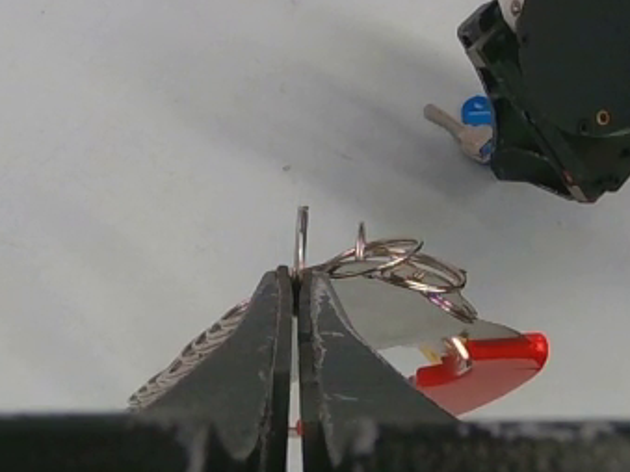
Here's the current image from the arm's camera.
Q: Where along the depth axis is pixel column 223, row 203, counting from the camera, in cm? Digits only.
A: 41.7
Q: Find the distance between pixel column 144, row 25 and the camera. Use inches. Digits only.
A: 19.1
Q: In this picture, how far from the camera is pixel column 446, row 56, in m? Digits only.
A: 0.460
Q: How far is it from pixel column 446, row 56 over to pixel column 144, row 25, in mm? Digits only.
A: 204
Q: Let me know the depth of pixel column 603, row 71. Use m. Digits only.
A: 0.202
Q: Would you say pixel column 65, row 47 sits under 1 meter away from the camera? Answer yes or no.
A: Yes.
